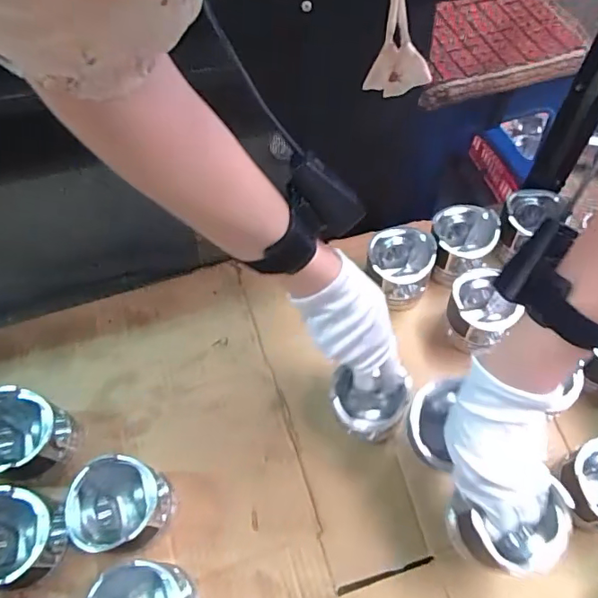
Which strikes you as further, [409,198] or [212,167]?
[409,198]

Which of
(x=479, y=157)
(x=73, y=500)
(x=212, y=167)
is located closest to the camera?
(x=212, y=167)

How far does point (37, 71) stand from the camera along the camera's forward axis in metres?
0.237

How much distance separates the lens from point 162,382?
62.3 centimetres

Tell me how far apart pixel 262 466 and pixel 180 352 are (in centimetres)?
17.6

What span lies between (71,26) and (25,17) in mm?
16

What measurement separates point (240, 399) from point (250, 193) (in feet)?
1.012

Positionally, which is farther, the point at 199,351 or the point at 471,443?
the point at 199,351

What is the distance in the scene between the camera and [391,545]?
1.707ft

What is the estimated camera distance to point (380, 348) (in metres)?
0.477

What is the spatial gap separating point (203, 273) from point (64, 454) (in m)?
0.264

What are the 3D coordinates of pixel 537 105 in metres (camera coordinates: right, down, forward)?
(0.349, -0.282, 0.692)

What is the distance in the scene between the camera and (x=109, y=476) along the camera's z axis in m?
0.522

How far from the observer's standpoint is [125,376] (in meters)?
0.632

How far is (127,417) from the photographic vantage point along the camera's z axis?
60.6 cm

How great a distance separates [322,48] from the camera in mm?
527

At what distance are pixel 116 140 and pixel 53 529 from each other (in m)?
0.387

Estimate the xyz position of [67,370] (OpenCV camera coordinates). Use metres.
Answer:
(-0.272, 0.085, 0.636)

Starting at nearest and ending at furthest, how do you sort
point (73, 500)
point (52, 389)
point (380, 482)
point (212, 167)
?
1. point (212, 167)
2. point (73, 500)
3. point (380, 482)
4. point (52, 389)

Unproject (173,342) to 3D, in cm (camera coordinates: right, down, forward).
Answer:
(-15.2, 5.4, 64.8)

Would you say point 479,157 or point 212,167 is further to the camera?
point 479,157

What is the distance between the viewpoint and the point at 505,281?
36.9 centimetres

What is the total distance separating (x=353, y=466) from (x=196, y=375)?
21.7cm
